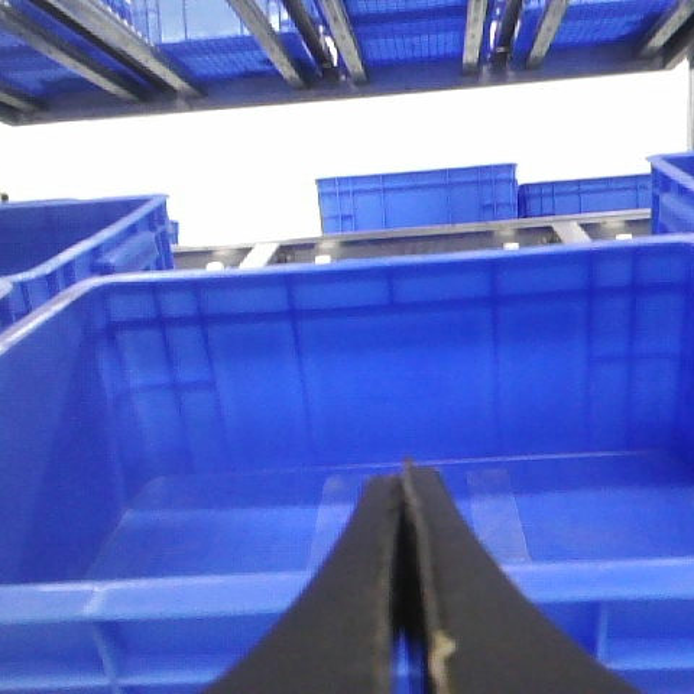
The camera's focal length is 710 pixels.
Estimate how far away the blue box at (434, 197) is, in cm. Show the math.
True size ≈ 41.8 cm
Edges: (320, 206), (516, 191)
Size in pixels = √((516 - 320)² + (206 - 191)²) = 197 px
Distance from the camera = focal length × true size / size in pixels = 710 × 41.8 / 197 = 150.6 cm
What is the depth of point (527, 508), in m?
0.476
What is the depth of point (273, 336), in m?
0.498
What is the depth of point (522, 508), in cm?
47.7
